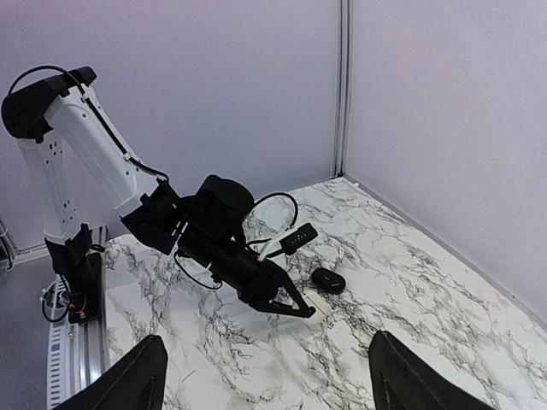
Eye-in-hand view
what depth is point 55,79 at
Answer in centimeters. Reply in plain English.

Seen from the camera, point 55,79 lies at a depth of 27cm.

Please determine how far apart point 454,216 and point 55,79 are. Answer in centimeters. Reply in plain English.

Between point 454,216 and point 55,79, the distance is 77cm.

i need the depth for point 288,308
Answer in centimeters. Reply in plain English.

Looking through the camera, point 288,308 is about 40cm away.

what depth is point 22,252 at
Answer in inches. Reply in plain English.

Point 22,252 has a depth from the camera of 24in.

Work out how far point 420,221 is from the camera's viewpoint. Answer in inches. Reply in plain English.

From where the picture was taken, point 420,221 is about 27in away.

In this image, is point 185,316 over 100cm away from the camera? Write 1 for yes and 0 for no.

0

